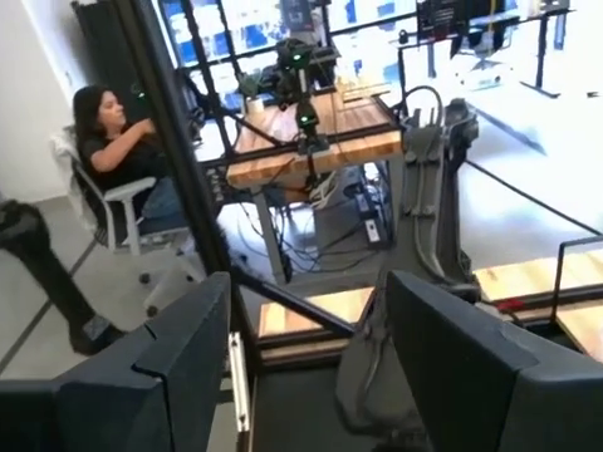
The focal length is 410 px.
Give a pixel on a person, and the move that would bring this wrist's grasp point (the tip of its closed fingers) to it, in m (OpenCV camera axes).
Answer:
(118, 157), offset (-0.915, -0.358, 1.878)

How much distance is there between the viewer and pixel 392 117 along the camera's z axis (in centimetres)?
179.5

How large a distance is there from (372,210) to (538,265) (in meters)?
1.92

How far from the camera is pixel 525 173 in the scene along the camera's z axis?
9.452ft

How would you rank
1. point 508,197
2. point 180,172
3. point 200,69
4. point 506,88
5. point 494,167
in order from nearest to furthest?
point 180,172
point 200,69
point 508,197
point 494,167
point 506,88

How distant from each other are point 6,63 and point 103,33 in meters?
0.87

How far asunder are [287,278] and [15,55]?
3194mm

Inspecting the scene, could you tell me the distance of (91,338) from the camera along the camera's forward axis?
0.69 m

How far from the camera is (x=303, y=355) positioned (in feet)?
2.45

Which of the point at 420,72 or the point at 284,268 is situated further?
the point at 420,72

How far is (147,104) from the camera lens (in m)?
0.50

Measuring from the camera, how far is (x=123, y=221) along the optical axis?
221.1cm

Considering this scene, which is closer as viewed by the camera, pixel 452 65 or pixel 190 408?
pixel 190 408

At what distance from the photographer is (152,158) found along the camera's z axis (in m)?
2.05

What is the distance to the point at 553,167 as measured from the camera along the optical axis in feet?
9.42

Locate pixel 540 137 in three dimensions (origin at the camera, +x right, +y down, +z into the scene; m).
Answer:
(1.878, -0.697, 3.309)

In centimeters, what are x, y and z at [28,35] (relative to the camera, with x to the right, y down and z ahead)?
(-235.6, -164.1, 336.3)

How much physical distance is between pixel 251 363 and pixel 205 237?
0.26 m
